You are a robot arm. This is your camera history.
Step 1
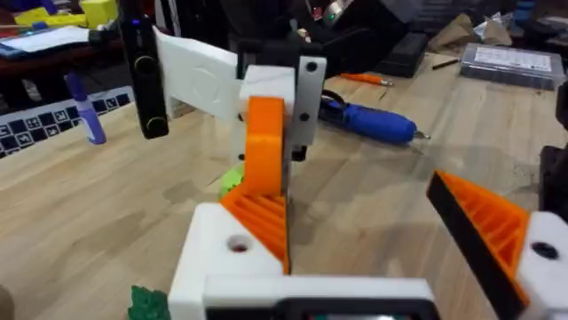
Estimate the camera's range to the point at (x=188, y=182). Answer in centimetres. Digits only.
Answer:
45.5
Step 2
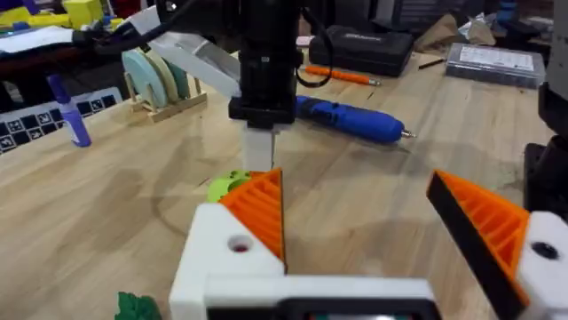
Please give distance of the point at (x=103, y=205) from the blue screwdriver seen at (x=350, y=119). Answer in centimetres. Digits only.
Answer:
38.0
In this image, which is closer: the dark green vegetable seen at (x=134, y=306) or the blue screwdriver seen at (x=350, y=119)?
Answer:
dark green vegetable
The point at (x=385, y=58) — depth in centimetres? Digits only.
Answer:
73.8
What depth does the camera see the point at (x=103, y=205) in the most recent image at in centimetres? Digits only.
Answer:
41.6
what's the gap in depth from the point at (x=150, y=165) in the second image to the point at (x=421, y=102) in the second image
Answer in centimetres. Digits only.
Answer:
16.8
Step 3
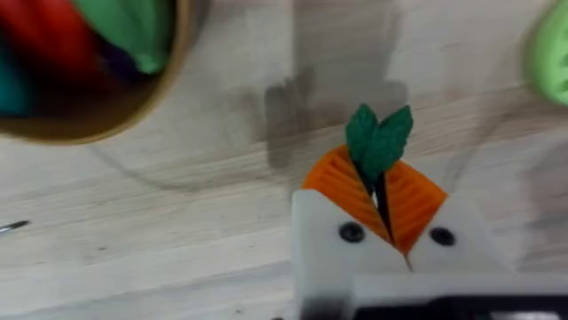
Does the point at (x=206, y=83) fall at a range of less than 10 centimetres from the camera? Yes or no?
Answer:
No.
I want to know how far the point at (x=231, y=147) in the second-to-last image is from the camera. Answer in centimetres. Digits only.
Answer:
52.3
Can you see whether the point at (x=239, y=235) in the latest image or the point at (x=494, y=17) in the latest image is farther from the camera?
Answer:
point at (x=239, y=235) in the latest image
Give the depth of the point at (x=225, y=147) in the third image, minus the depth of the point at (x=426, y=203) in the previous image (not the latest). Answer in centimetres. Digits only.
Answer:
-15.5
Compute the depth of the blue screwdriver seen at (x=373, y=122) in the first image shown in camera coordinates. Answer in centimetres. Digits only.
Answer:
51.6
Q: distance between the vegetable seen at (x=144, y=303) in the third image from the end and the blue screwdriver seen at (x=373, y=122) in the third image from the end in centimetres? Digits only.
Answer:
40.1
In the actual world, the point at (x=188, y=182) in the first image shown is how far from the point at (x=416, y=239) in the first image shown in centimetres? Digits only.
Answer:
30.4
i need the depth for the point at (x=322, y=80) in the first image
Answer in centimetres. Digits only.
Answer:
23.1
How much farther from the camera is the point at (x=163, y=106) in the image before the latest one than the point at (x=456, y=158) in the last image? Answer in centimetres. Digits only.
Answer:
32.0
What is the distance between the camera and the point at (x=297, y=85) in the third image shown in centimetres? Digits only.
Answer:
24.4
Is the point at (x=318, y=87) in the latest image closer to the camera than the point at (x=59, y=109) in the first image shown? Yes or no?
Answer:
Yes.
